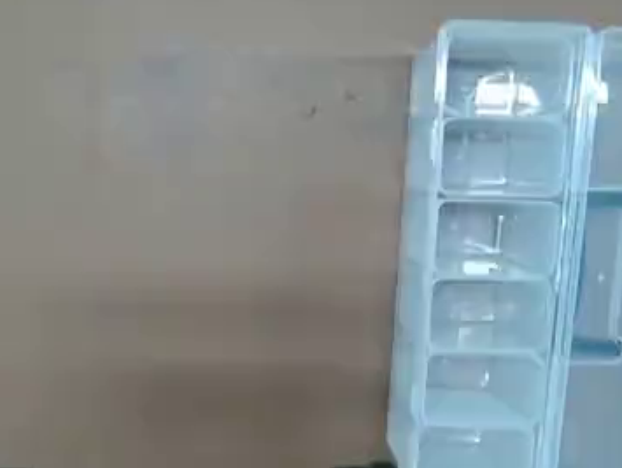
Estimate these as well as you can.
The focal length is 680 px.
Q1. Please tell me the depth of pixel (232, 2) as seen from the camera. Measure in inches. No need to be exact. Number only.
A1. 22

Q2. Please tell me the depth of pixel (346, 211) as seen from the camera. Measure in inches. No need to be exact. Number only.
A2. 23

Q3. Please tell me the depth of pixel (249, 263) as seen from the camera. Measure in inches. No need to be exact. Number only.
A3. 23

Q4. Please tell me the depth of pixel (98, 368) as seen from the camera. Measure in inches. No need to be exact. Number only.
A4. 23

Q5. Please tell me the depth of pixel (526, 354) as seen from the camera. Measure in inches. No need to be exact. Number only.
A5. 21

Q6. Please tell me the depth of pixel (417, 142) as seen from the camera. Measure in inches. No need to be exact. Number only.
A6. 22

Q7. what depth is pixel (393, 151) at
Measure in inches. No need to be exact. Number only.
A7. 23

